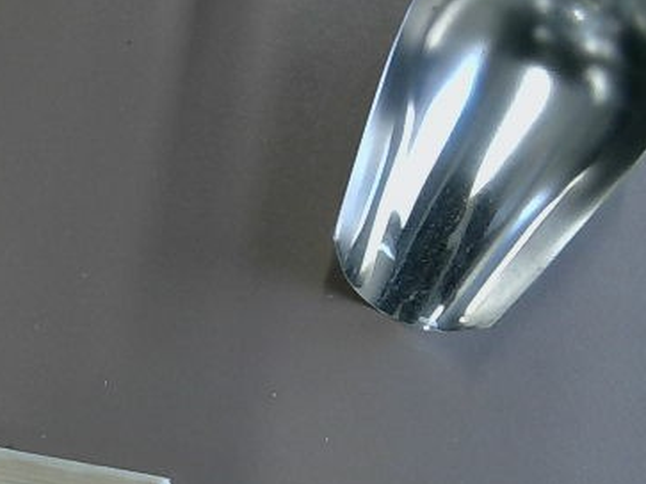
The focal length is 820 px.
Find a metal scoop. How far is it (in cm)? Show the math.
Position in the image: (531, 73)
Edge pixels: (406, 14), (614, 184)
Size in pixels = √((614 - 406)² + (184 - 14)²) = 269 px
True size ≈ 9.5 cm
Distance from the camera = focal length × true size / size in pixels = 820 × 9.5 / 269 = 29.0 cm
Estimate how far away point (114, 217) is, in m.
0.331
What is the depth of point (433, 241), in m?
0.304
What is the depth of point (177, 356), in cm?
32.6
